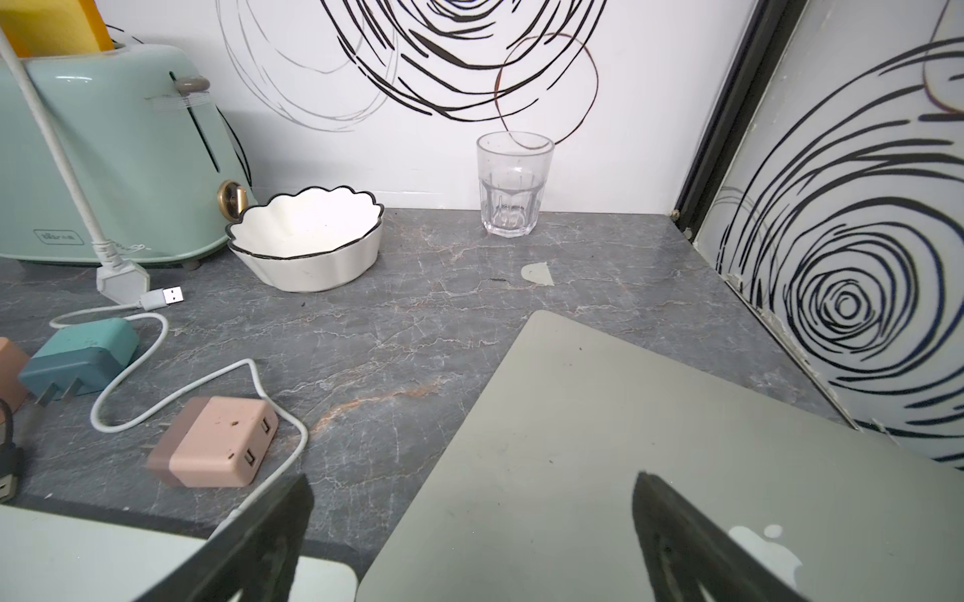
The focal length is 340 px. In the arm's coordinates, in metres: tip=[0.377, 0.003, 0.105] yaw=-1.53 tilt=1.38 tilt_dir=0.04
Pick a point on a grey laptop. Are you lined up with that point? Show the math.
Grey laptop: pixel (627, 417)
Spot straight below the gripper: (477, 590)
Error right in the picture ≈ 0.093 m
Error up in the picture ≈ 0.081 m
Picture right, in the arm's axes = (cos(yaw), sin(yaw)) = (cos(-1.53), sin(-1.53)) = (0.041, -0.999)
Picture up, in the arm's axes = (-sin(yaw), cos(yaw)) = (0.999, 0.041)
Move = error right · picture right + error up · picture up = 0.093 · (0.041, -0.999) + 0.081 · (0.999, 0.041) = (0.085, -0.090) m
New position = tip + move = (0.377, 0.003) + (0.085, -0.090) = (0.462, -0.087) m
Distance to move = √(0.085² + (-0.090)²) = 0.124 m
Lined up (within 0.02 m)? 0.124 ≥ 0.02, so no
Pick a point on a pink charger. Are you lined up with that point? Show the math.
Pink charger: pixel (213, 448)
Spot straight below the gripper: (477, 590)
Error right in the picture ≈ -0.140 m
Error up in the picture ≈ 0.053 m
Picture right, in the arm's axes = (cos(yaw), sin(yaw)) = (cos(-1.53), sin(-1.53)) = (0.041, -0.999)
Picture up, in the arm's axes = (-sin(yaw), cos(yaw)) = (0.999, 0.041)
Move = error right · picture right + error up · picture up = -0.140 · (0.041, -0.999) + 0.053 · (0.999, 0.041) = (0.047, 0.142) m
New position = tip + move = (0.377, 0.003) + (0.047, 0.142) = (0.424, 0.145) m
Distance to move = √(0.047² + 0.142²) = 0.150 m
Lined up (within 0.02 m)? 0.150 ≥ 0.02, so no
